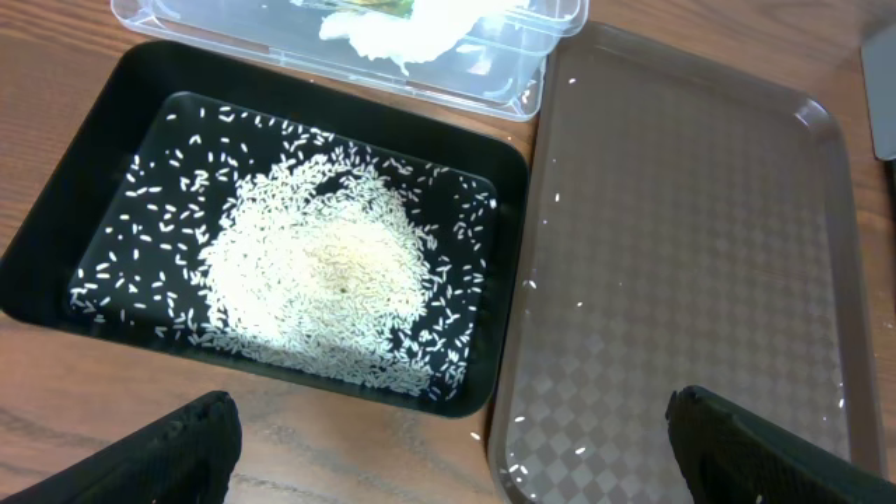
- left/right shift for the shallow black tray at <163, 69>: Left: 19.2 centimetres.
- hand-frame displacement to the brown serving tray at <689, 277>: Right: 19.0 centimetres, down: 10.5 centimetres, forward: 24.5 centimetres.
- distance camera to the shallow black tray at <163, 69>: 30.0 centimetres.
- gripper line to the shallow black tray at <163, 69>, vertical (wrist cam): Up: 5.0 centimetres.
